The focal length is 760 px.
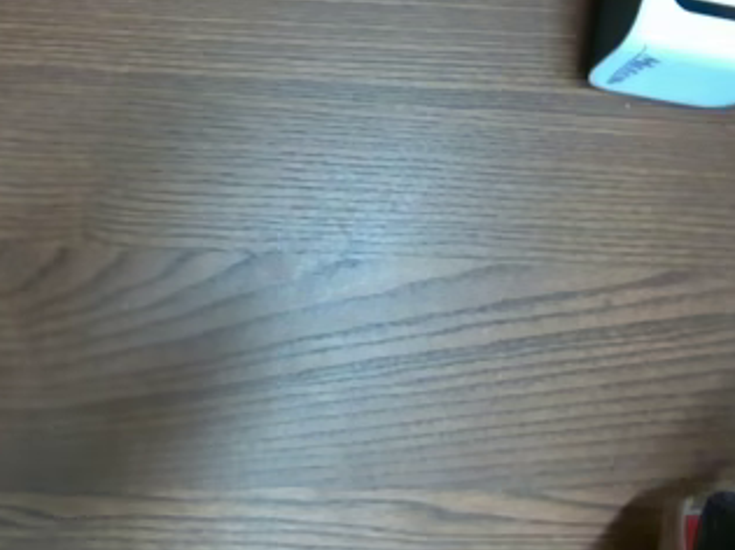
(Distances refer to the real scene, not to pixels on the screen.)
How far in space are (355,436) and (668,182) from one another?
8.72 inches

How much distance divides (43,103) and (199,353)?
14.8 centimetres

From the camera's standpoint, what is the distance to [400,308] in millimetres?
401

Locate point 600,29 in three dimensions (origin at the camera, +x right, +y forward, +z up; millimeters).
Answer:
(122, 414, 130)

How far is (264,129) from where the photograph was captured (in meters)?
0.387

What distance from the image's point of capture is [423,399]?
0.403m

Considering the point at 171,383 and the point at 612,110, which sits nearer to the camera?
the point at 171,383

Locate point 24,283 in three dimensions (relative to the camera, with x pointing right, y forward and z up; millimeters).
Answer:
(-170, 359, -4)

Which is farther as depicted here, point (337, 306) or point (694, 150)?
point (694, 150)

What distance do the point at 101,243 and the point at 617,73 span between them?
0.908 ft

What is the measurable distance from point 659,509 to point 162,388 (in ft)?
0.906

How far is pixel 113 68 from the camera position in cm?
37.0

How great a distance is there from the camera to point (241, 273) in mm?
383

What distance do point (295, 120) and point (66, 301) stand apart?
0.148 metres

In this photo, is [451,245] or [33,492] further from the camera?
[451,245]

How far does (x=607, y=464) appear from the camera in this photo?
1.396 feet

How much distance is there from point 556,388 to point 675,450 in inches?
3.04

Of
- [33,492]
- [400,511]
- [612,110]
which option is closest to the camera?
[33,492]

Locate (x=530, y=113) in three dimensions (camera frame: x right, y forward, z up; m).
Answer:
(0.087, 0.419, 0.087)

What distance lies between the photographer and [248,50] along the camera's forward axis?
15.19 inches

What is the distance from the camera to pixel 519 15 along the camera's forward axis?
419 mm

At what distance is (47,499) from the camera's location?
1.179 feet

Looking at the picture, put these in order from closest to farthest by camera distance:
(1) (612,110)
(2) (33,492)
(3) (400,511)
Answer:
(2) (33,492), (3) (400,511), (1) (612,110)
